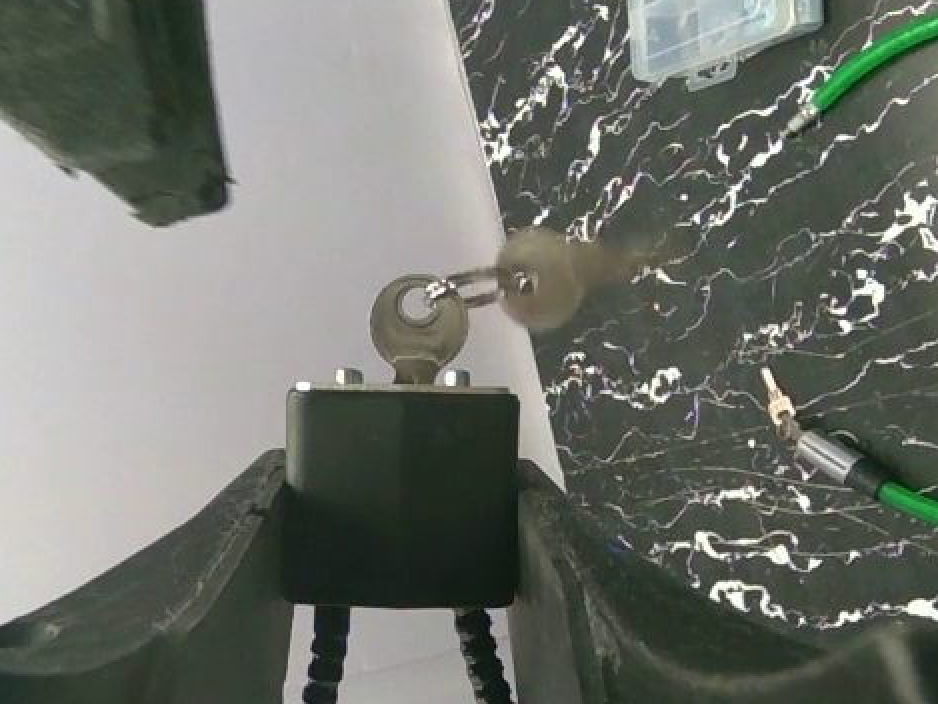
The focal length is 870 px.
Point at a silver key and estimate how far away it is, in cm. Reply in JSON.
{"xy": [419, 341], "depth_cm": 12.5}
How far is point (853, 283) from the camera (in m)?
0.527
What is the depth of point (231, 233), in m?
0.812
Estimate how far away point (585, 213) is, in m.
0.765
